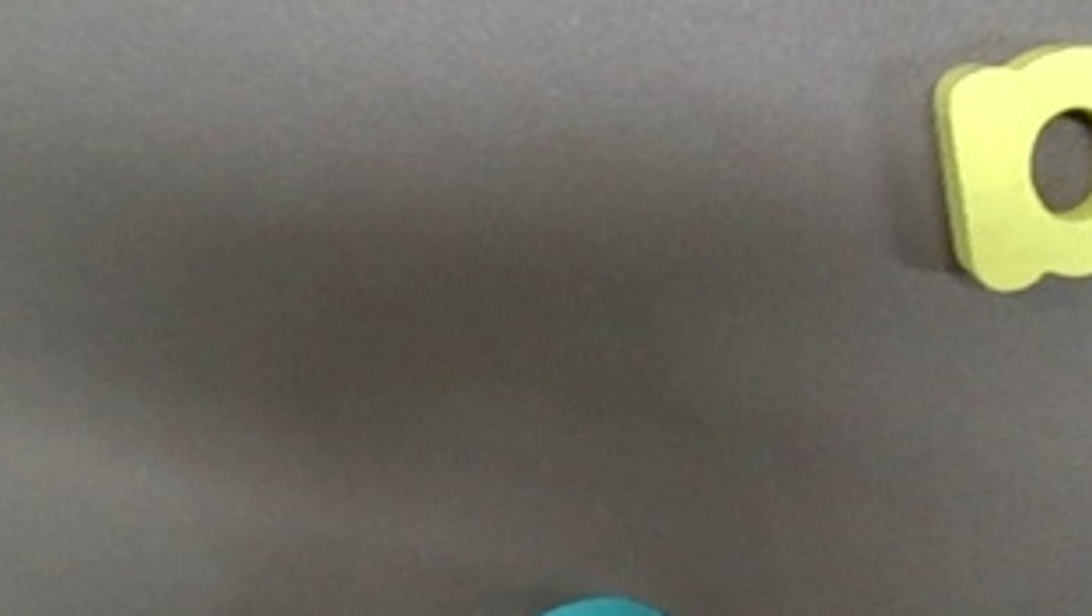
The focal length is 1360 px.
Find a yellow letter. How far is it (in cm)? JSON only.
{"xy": [1009, 236], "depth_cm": 14.2}
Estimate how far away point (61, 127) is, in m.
0.141
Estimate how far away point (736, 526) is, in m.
0.156
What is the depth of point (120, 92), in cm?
14.1
